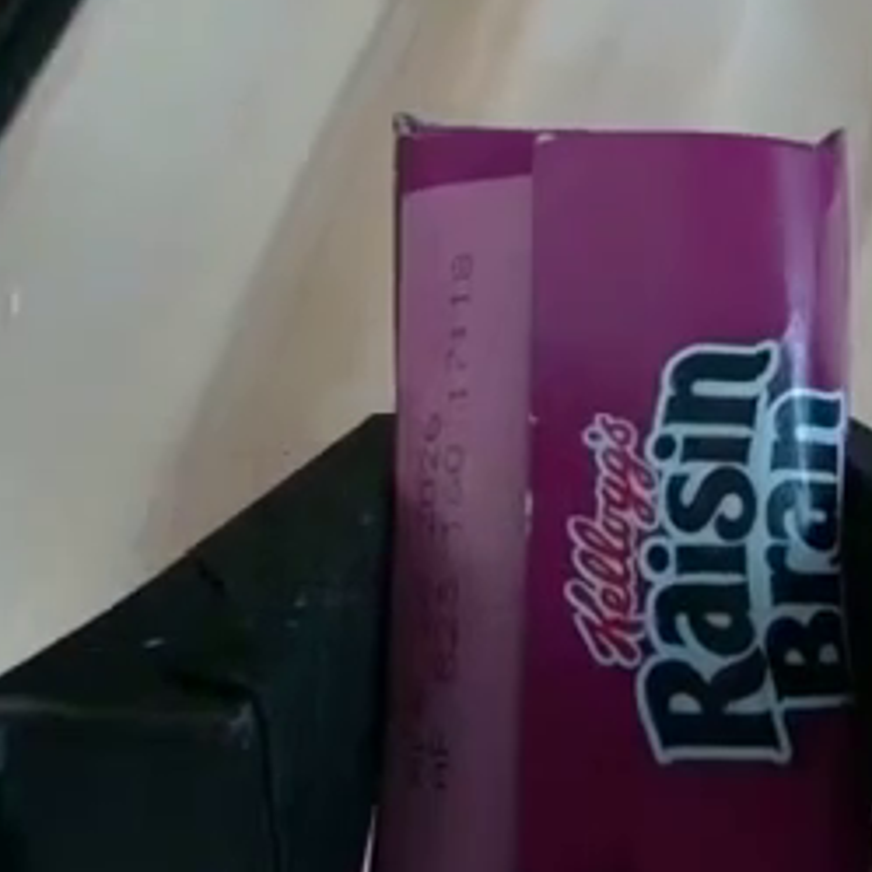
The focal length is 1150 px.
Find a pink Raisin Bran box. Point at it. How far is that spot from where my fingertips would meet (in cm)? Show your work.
Where the fingertips would meet: at (634, 476), depth ~ 10.9 cm
Pink Raisin Bran box: at (621, 779), depth ~ 8.1 cm
Forward = object depth - fingertip depth = 8.1 - 10.9 = -2.8 cm
Right of the fingertips ~ -0.4 cm
Down from the fingertips ~ 1.7 cm
Straight-line distance = sqrt(forward**2 + right**2 + down**2) = sqrt((-2.8)**2 + (-0.4)**2 + 1.7**2) = 3.3 cm
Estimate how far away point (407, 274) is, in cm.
9.4
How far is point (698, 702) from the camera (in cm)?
8.2
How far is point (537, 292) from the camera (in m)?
0.09
